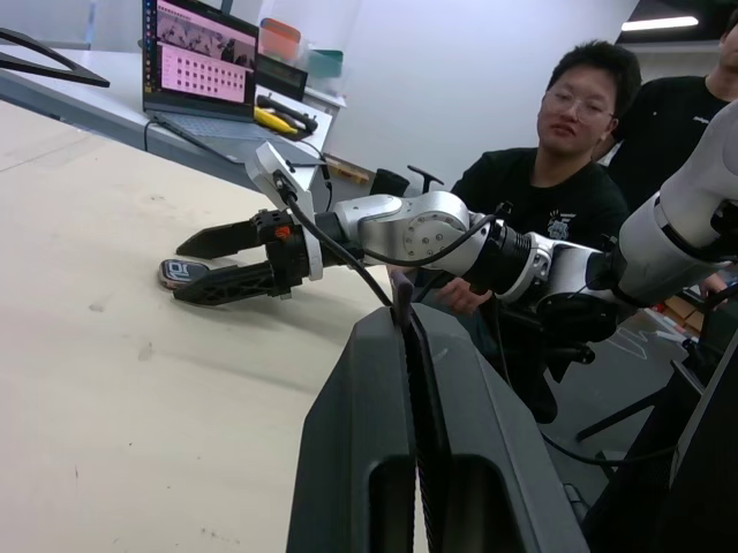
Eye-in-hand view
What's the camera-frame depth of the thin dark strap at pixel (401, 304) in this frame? 8.9 centimeters.
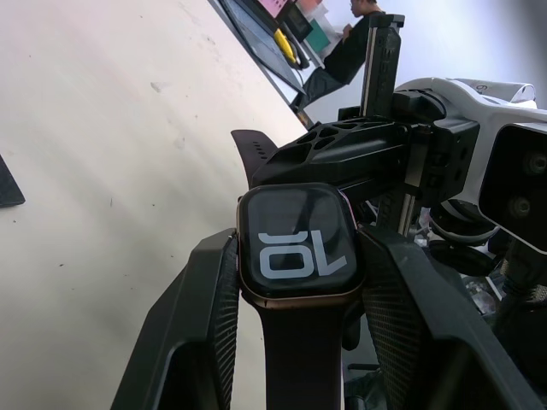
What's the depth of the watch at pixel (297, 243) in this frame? 9.3 centimeters.
